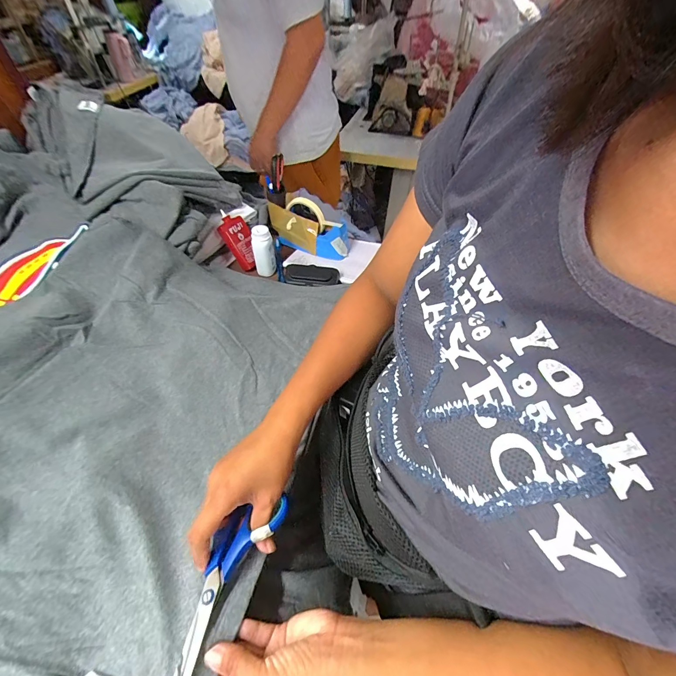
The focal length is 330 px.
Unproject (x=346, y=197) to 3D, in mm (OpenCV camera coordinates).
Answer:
(49, -802, 1867)

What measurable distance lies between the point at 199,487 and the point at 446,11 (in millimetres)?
1894

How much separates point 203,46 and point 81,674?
90.40 inches

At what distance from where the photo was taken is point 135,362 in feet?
1.51

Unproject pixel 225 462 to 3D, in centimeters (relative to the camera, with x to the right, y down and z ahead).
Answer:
(-10.7, 11.8, 31.1)

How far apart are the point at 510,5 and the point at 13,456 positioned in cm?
262.5

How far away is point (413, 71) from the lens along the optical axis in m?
1.38

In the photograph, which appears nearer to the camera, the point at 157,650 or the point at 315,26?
the point at 157,650

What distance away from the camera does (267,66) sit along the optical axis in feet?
3.21

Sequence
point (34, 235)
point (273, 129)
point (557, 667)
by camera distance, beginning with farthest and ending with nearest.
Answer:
point (273, 129) > point (34, 235) > point (557, 667)

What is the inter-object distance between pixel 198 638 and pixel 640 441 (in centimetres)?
32.9

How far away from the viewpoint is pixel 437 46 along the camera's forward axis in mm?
1371

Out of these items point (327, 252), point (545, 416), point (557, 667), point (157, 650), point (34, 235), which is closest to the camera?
point (545, 416)

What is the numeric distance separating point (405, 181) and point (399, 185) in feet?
0.09

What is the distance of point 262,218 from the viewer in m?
0.72

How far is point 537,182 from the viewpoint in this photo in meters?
0.16

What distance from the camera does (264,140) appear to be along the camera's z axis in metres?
1.03

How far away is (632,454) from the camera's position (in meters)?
0.12

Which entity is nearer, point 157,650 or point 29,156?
point 157,650

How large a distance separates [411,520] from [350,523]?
75 mm

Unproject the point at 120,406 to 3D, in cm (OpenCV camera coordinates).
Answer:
(-27.4, 8.6, 41.1)

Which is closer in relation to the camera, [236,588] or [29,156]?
[236,588]

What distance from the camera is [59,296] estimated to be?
46.9 cm
